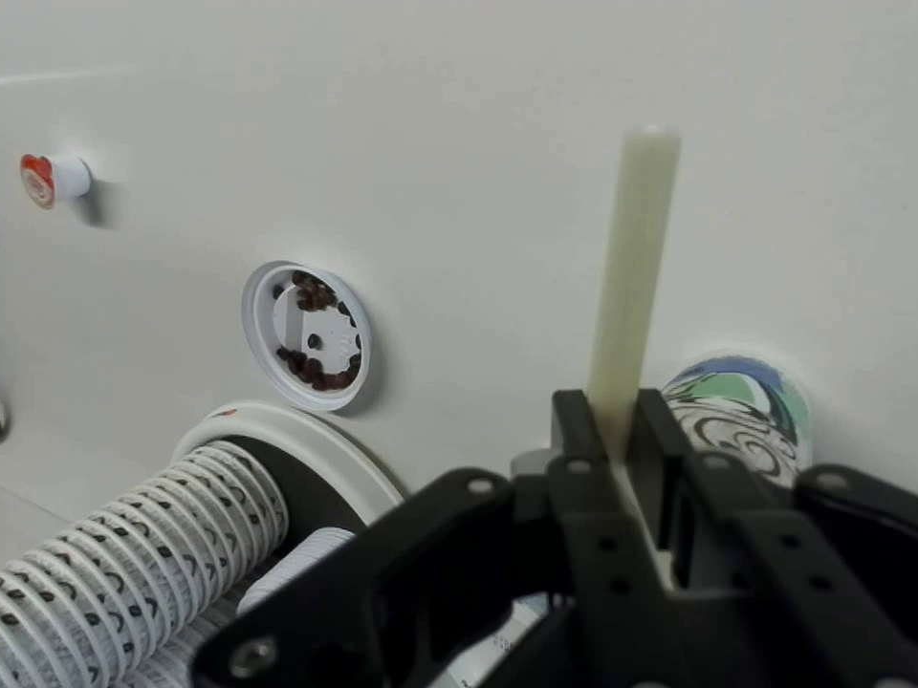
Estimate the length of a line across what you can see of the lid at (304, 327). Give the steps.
Physical span ≈ 9.8 cm
Edge pixels: (261, 268), (356, 396)
Span in the image = √((356 - 261)² + (396 - 268)²) = 159 px
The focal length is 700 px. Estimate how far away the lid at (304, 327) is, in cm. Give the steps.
Depth = focal length × physical span / span in the image = 700 × 9.8 / 159 = 43.1 cm
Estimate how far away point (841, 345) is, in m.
0.283
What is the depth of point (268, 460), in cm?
47.3
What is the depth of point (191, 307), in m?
0.488
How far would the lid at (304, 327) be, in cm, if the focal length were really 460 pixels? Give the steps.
Depth = focal length × physical span / span in the image = 460 × 9.8 / 159 = 28.4 cm
